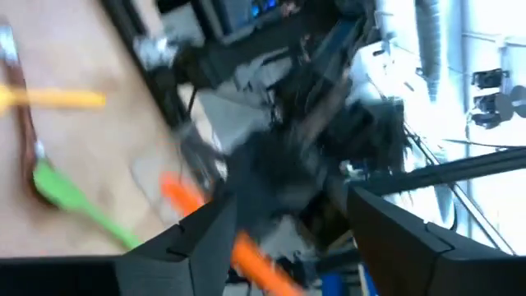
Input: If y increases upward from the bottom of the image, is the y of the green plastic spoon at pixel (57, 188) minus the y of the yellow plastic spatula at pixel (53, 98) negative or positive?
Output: negative
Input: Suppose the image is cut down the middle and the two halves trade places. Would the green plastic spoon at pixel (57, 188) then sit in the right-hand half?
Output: yes
